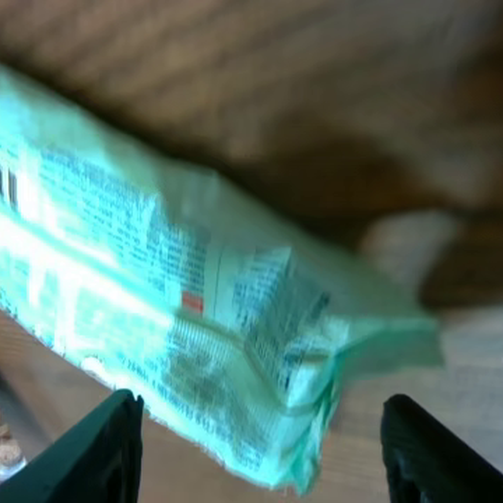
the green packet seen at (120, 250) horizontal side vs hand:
Left
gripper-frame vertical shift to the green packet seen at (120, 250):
Up by 2.8 cm
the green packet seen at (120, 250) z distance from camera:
10.3 cm
